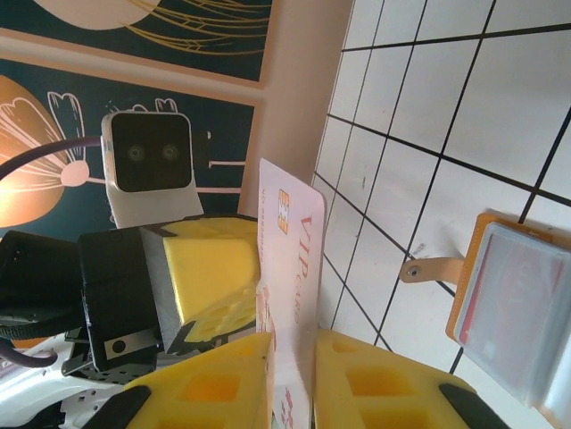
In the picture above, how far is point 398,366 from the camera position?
0.229ft

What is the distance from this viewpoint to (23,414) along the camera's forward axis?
0.348m

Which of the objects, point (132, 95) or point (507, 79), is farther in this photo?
point (132, 95)

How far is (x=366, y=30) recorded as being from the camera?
1.593 feet

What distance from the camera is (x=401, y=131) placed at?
38.4cm

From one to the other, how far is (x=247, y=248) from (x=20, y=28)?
62.6 cm

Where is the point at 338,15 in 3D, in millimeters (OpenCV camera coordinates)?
(88, -335, 578)

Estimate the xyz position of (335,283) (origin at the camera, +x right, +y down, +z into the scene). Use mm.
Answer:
(72, 94, 507)

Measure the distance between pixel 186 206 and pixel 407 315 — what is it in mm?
250

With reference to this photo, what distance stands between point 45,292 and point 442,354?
29.8 centimetres

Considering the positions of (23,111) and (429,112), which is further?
(23,111)

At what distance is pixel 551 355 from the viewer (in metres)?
0.207

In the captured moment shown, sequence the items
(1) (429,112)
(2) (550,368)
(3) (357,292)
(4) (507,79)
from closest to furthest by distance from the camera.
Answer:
(2) (550,368), (4) (507,79), (1) (429,112), (3) (357,292)

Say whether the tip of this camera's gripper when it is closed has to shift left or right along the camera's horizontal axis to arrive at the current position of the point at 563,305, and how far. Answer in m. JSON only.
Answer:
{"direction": "right", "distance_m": 0.159}

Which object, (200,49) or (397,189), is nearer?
(397,189)

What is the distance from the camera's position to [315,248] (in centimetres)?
7.7

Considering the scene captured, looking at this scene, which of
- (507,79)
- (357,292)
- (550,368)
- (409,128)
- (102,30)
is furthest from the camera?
(102,30)

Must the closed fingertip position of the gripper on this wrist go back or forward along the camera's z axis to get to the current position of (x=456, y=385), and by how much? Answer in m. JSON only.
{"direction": "back", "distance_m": 0.031}

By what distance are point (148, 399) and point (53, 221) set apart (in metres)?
0.658

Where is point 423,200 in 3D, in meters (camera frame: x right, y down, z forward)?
(0.133, -0.017, 0.338)

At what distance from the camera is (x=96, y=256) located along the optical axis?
16.9 centimetres

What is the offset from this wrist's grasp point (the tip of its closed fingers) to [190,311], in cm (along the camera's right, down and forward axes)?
(-3.5, -0.2, 3.0)

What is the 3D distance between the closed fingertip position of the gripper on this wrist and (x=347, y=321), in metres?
0.390

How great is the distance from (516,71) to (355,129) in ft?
0.815

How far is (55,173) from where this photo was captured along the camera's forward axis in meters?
0.576

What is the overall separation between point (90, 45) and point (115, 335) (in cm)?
55.0

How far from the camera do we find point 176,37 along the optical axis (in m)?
0.569
